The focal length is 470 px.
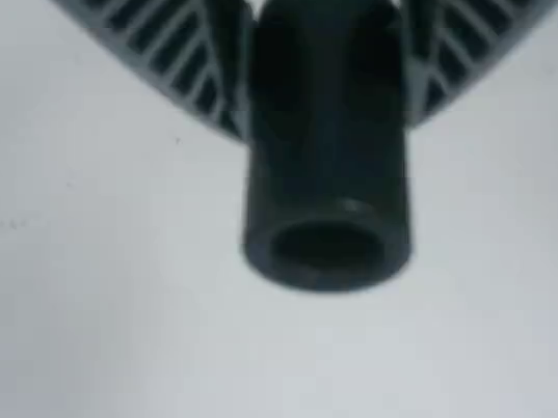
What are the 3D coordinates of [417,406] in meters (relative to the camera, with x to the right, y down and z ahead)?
(0.086, 0.122, 0.296)

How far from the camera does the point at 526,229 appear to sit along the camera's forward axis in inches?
10.22

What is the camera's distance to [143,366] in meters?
0.268

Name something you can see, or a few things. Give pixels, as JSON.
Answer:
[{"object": "black sleeve", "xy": [327, 168]}]

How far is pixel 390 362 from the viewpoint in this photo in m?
0.283

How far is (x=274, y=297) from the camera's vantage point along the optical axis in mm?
260

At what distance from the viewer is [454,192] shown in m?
0.248

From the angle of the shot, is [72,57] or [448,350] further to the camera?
[448,350]

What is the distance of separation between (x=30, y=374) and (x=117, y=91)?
16.6 centimetres

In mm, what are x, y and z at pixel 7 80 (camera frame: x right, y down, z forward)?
(-119, -57, 207)

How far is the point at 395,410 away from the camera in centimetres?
29.6

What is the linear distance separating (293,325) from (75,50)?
0.582 feet

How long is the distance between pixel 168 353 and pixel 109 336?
0.033 m

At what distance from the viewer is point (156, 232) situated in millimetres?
241

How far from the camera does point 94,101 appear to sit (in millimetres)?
214

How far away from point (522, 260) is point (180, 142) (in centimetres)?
19.8
